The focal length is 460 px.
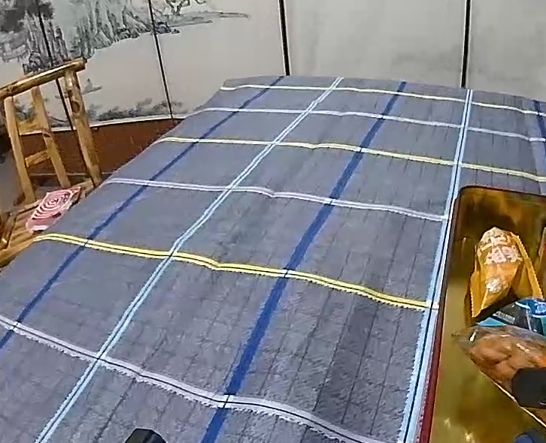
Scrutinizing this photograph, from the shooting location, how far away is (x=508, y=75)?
1.06 m

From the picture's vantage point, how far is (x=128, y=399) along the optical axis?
0.840ft

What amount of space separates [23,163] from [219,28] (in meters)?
0.69

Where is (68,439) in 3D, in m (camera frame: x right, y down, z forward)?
(-0.127, 0.122, 0.235)

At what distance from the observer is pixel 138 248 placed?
39.2cm

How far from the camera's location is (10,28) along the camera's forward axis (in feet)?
5.25

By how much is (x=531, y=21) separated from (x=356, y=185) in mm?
893

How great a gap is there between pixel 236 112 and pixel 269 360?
1.491 ft

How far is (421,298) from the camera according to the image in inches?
11.60

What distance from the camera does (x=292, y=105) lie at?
0.65 metres

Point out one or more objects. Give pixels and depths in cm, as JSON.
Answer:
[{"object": "checked tablecloth", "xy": [222, 276], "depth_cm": 34.3}]

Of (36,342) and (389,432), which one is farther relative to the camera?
(36,342)

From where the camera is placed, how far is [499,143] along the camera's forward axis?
48.7 centimetres

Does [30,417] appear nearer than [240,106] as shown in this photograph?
Yes

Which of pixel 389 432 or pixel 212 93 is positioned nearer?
pixel 389 432

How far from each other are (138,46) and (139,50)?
0.02m

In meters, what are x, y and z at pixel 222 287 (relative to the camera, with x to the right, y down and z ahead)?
(-0.036, 0.047, 0.331)

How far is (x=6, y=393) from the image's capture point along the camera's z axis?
0.27 meters
